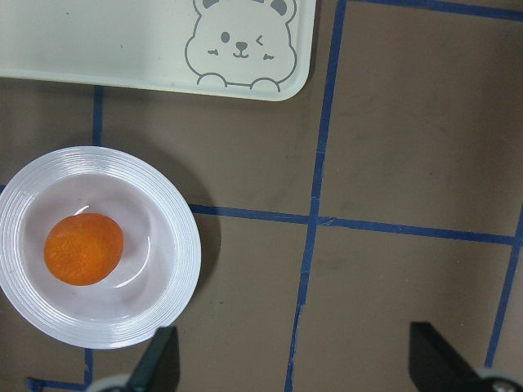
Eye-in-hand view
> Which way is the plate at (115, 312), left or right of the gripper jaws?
Left for the plate at (115, 312).
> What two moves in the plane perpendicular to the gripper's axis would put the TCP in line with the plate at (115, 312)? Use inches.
You'd move 7.1in left and 4.1in down.
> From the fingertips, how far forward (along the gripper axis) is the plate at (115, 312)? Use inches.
Around 10.2in forward.
